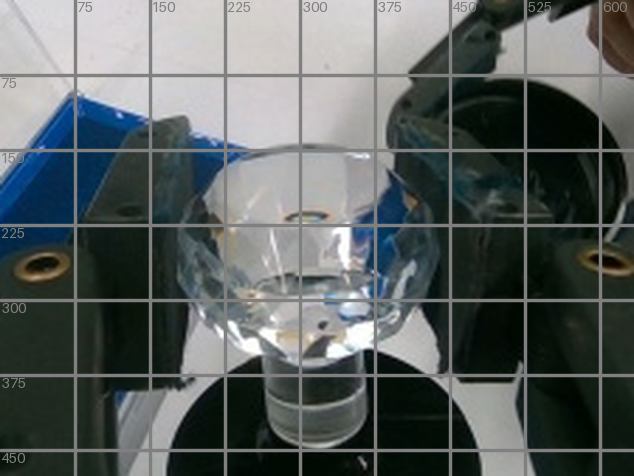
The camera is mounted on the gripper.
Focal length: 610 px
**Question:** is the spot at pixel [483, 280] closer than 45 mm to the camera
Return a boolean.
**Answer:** False

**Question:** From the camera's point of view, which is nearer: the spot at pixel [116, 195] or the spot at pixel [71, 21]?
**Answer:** The spot at pixel [116, 195].

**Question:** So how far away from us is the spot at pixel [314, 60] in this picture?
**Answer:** 303 mm.

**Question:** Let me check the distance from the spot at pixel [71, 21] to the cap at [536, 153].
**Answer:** 250 mm.

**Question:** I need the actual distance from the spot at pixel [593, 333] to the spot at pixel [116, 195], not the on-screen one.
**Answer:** 61 mm.

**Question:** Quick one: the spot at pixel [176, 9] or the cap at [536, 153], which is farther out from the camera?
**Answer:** The spot at pixel [176, 9].

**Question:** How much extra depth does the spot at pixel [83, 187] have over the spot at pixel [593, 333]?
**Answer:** 160 mm.

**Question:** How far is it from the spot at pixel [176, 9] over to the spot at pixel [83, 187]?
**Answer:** 134 mm.

